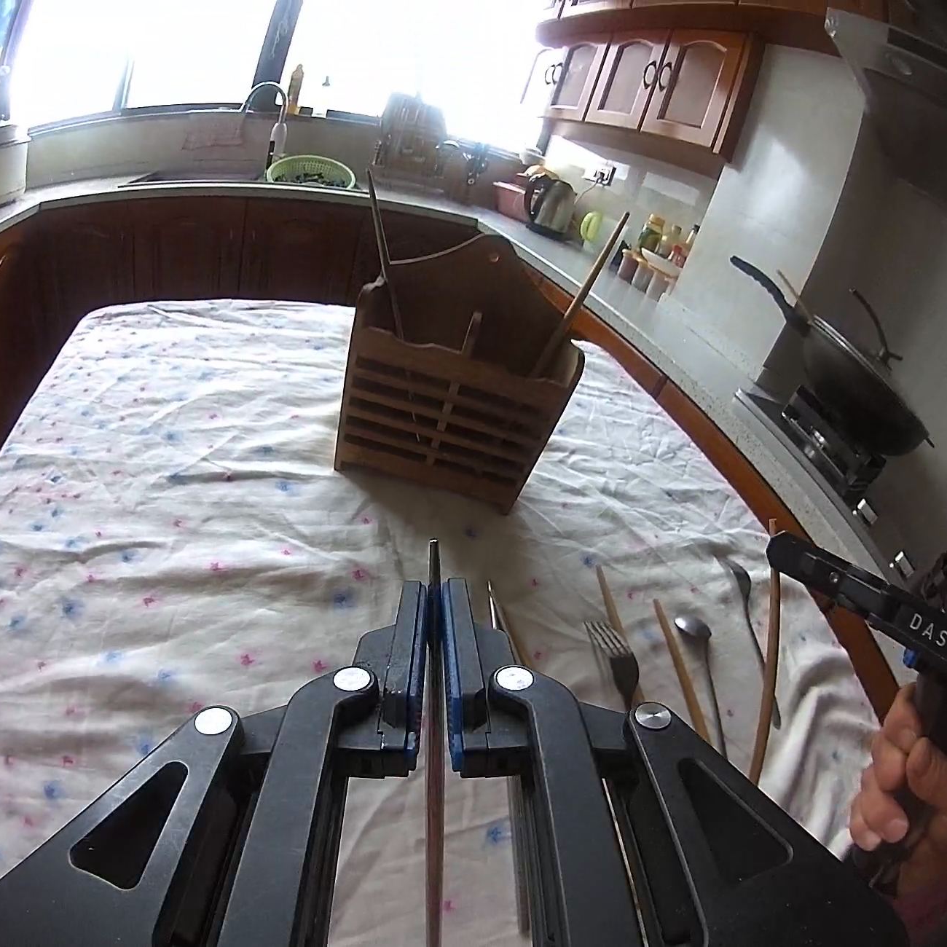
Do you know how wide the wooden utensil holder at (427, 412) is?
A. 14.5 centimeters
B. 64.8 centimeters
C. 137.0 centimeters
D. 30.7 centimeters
A
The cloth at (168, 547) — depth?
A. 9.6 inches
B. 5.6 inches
A
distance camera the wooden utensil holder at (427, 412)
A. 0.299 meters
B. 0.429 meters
A
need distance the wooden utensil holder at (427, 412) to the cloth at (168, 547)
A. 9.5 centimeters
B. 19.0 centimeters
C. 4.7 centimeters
B
